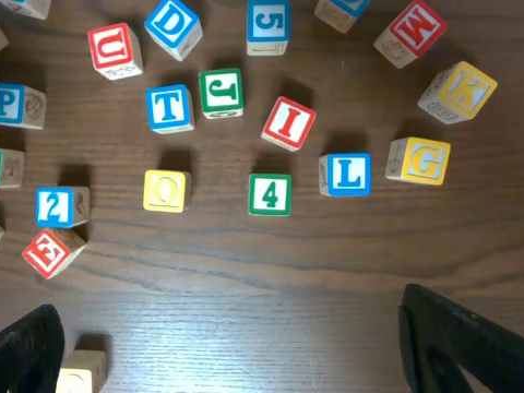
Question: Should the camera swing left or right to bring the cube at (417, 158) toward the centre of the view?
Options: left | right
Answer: right

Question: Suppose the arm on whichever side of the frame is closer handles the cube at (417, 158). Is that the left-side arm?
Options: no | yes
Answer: no

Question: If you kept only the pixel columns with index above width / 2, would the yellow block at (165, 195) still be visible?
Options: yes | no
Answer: no

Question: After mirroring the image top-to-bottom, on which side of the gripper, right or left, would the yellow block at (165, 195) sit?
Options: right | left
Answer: left

